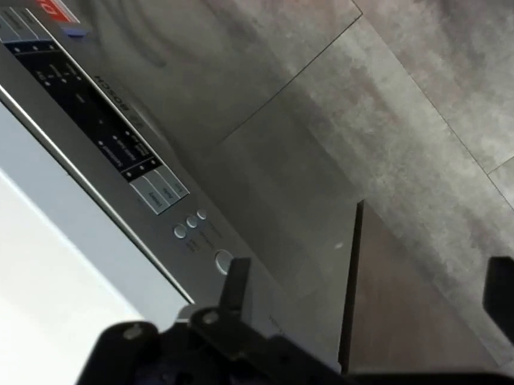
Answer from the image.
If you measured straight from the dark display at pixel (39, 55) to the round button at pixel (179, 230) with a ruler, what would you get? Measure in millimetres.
Looks like 158 mm.
